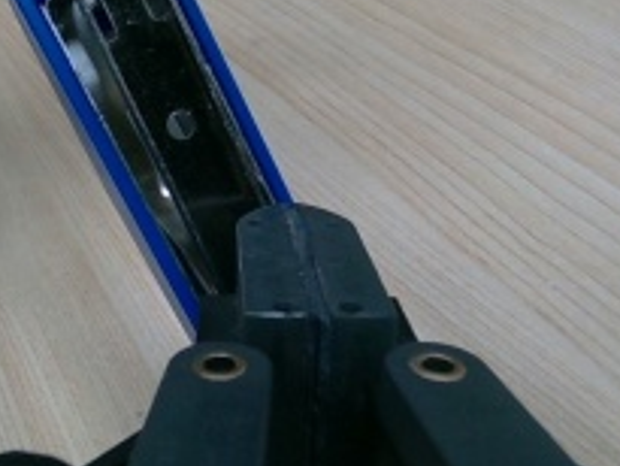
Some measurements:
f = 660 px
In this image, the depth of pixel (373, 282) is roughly 0.084 m.
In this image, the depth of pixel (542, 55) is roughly 0.264 m.
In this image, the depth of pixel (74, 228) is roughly 0.214 m.
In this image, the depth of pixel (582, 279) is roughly 0.191 m.
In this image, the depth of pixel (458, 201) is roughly 0.213 m.
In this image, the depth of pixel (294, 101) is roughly 0.254 m.
